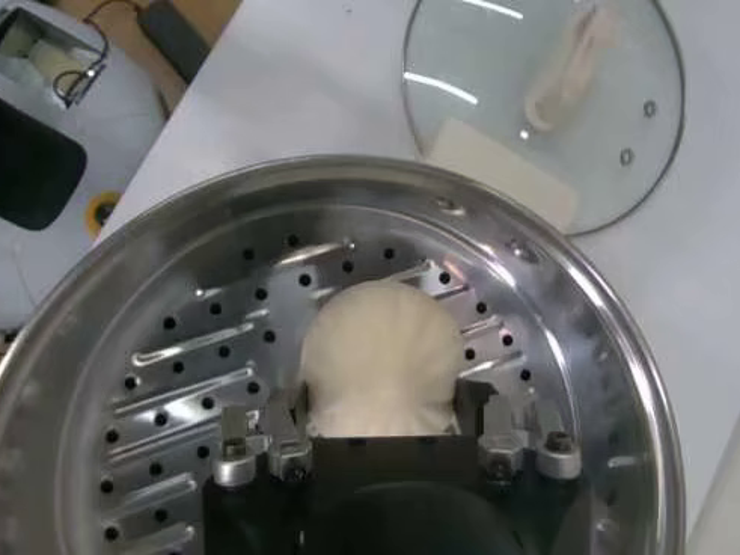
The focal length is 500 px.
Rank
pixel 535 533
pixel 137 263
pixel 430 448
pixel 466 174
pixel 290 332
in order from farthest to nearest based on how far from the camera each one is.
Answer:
pixel 466 174 → pixel 290 332 → pixel 137 263 → pixel 430 448 → pixel 535 533

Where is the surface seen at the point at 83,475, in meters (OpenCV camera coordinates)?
(-0.142, 0.098, 0.243)

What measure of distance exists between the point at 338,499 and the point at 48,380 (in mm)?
152

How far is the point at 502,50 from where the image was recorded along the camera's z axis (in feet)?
1.512

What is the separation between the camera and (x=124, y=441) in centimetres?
24.8

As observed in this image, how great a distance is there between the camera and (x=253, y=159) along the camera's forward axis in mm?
418

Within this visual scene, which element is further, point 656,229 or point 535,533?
point 656,229

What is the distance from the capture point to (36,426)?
21.1 centimetres

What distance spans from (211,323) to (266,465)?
0.411 ft

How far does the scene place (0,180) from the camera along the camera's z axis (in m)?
0.763

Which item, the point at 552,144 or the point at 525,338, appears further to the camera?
the point at 552,144

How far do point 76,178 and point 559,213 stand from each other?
0.791 metres

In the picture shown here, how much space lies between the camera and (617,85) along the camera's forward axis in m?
0.480

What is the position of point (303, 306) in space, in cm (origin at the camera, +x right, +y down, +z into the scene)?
(-3.6, 1.6, 26.9)

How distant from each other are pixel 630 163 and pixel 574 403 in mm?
307

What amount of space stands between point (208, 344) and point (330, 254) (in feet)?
0.263

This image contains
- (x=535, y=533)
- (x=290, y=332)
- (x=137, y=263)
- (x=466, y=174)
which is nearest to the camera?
(x=535, y=533)

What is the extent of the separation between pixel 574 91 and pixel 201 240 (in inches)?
14.78

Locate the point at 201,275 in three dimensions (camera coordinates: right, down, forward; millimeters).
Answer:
(-88, -1, 258)

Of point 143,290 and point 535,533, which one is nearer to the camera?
point 535,533

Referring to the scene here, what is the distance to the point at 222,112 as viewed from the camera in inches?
16.41

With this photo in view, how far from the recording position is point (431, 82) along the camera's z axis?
44.7 cm

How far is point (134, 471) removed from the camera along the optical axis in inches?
9.78
